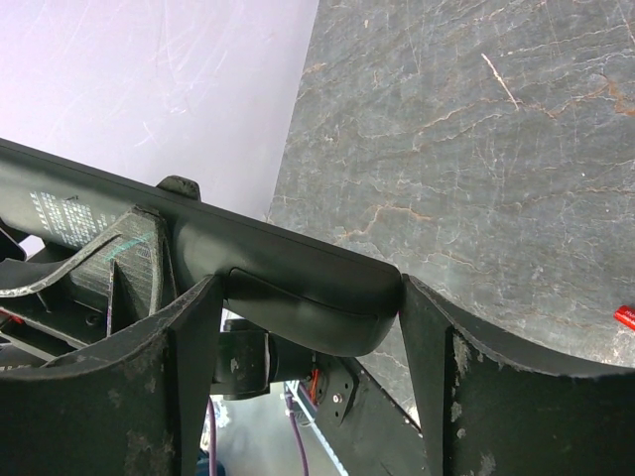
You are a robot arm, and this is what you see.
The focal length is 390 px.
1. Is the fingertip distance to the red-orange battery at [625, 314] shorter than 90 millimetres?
No.
